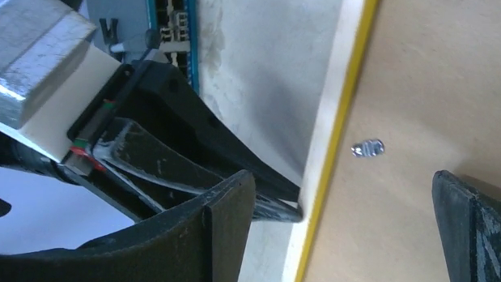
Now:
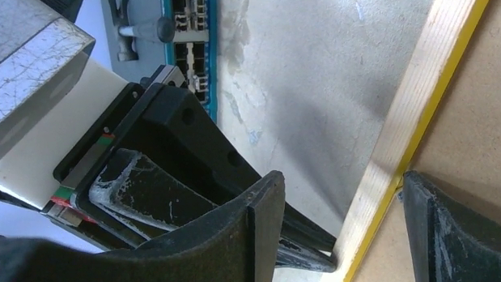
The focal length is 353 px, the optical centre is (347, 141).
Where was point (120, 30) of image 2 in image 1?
[111, 47]
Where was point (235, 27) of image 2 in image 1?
[213, 36]
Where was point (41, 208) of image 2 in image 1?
[59, 161]
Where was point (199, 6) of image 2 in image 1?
[181, 20]
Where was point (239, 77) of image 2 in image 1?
[218, 79]
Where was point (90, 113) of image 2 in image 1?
[97, 88]
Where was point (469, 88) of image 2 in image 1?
[382, 52]
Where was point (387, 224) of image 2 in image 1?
[339, 176]
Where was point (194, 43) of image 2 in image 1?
[178, 53]
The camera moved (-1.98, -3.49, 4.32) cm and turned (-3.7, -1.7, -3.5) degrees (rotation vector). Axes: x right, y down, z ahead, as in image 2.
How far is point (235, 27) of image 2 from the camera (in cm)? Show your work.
Same point in image 1: (213, 36)
Lens distortion: small
Corrected for the turn = (213, 36) rotated by (3.7, 1.7, 3.5) degrees = (229, 4)
Disparity in y = 4 − 27 = -23 px
Pixels from centre = 4 − 141 = -137 px
Depth = (focal length × move down − pixels from centre × move ahead) / disparity = (353 × (-3.49) − (-137) × 4.32) / (-23) = (-1231.97 − (-591.84)) / (-23) = -640.13 / (-23) = 27.8 cm
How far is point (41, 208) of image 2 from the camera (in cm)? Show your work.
Same point in image 1: (59, 161)
Lens distortion: small
Corrected for the turn = (59, 161) rotated by (3.7, 1.7, 3.5) degrees = (76, 121)
Disparity in y = 121 − 208 = -87 px
Pixels from centre = 121 − 141 = -20 px
Depth = (focal length × move down − pixels from centre × move ahead) / disparity = (353 × (-3.49) − (-20) × 4.32) / (-87) = (-1231.97 − (-86.4)) / (-87) = -1145.57 / (-87) = 13.2 cm
